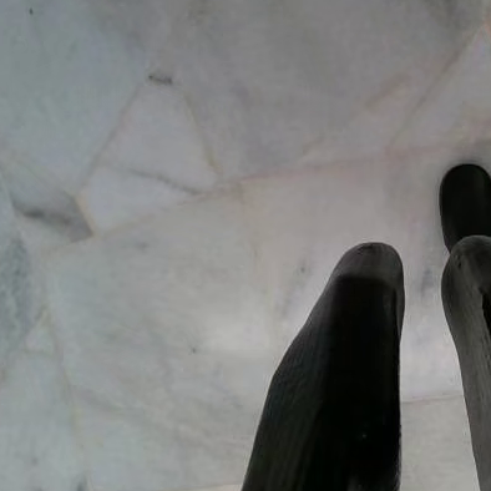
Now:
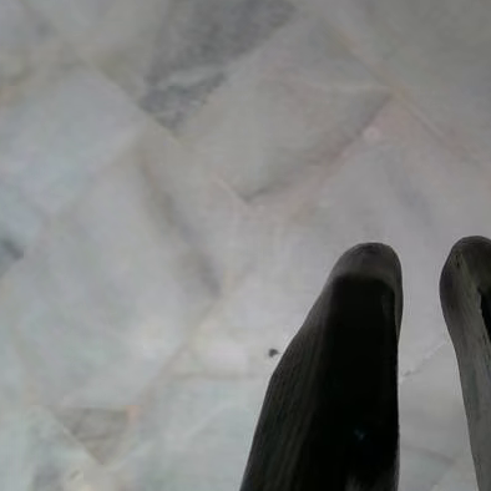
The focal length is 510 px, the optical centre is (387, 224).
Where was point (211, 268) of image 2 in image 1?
hidden
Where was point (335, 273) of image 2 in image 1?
on the gripper
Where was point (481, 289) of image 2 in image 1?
on the gripper
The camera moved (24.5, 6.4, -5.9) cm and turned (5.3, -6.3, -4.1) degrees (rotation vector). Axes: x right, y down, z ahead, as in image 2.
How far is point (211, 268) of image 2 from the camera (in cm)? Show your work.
Match in image 1: hidden, so can't triangulate
Depth ≈ 71.4 cm
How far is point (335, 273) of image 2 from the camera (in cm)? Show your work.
Match in image 1: it moves with the camera, so can't triangulate
Depth ≈ 9.9 cm
